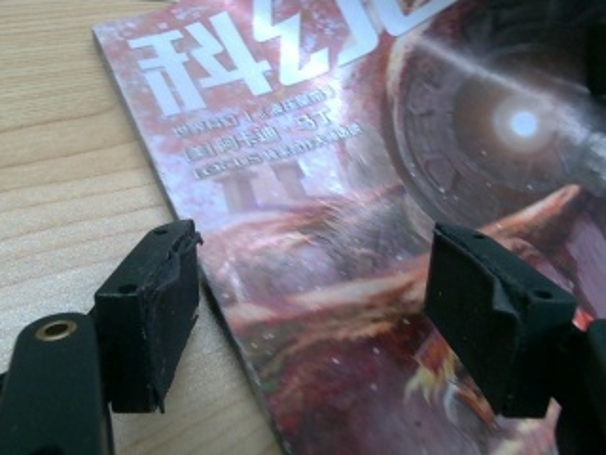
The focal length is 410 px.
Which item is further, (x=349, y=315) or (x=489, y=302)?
(x=349, y=315)

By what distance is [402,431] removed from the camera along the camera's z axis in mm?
96

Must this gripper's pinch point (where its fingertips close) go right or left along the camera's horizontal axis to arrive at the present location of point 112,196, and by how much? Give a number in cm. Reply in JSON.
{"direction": "left", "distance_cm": 5.4}

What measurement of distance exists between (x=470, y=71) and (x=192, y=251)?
0.379 feet

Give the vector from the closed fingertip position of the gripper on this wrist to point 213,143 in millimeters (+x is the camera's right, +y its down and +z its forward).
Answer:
(-28, -33, 8)

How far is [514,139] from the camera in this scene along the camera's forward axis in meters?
0.14

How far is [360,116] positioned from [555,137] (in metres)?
0.06

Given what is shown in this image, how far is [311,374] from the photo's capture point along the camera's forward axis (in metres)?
0.10

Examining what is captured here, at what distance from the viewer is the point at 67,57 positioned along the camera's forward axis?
0.442 feet

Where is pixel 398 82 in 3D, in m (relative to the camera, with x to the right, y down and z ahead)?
(0.031, -0.048, 0.139)

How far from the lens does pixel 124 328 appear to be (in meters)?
0.06

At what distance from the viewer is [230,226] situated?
110 millimetres

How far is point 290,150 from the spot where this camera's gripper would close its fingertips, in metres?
0.03

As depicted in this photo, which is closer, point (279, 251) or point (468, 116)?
point (279, 251)

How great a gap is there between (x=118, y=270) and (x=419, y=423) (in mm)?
76

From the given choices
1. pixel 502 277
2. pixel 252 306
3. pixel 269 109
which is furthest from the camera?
pixel 269 109

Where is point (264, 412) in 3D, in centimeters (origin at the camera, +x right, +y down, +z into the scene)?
(-0.9, 4.1, 9.0)

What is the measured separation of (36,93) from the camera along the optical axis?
122 mm

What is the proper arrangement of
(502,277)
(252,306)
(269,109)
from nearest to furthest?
(502,277)
(252,306)
(269,109)

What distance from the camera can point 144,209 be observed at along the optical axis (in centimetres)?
11.1

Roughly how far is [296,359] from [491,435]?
4.3 cm

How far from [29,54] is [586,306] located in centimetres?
18.2

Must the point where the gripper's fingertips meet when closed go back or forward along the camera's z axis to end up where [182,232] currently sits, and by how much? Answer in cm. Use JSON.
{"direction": "back", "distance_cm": 3.0}

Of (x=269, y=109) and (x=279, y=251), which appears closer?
(x=279, y=251)

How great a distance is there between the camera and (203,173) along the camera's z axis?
11.6 cm

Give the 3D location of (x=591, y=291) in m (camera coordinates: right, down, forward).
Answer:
(0.074, 0.016, 0.111)

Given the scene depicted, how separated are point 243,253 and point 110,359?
4.8 cm
